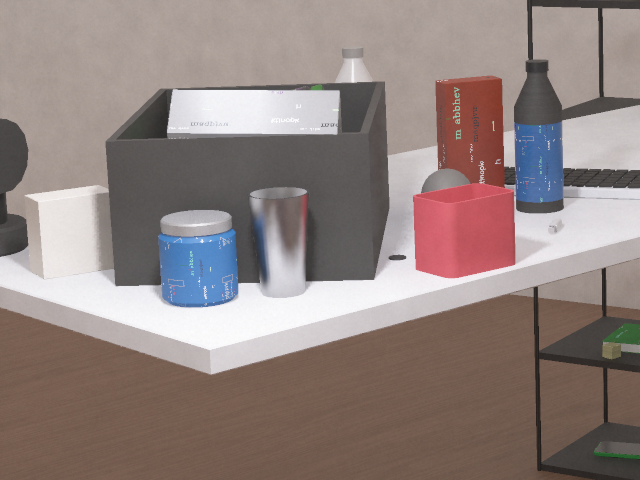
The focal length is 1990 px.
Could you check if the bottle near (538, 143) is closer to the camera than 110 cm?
No
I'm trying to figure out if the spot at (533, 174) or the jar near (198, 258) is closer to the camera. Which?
The jar near (198, 258)
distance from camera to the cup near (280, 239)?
About 220 cm
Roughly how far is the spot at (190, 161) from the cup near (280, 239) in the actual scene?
About 15 cm
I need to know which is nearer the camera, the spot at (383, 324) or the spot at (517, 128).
The spot at (383, 324)
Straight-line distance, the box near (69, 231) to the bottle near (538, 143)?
About 63 cm
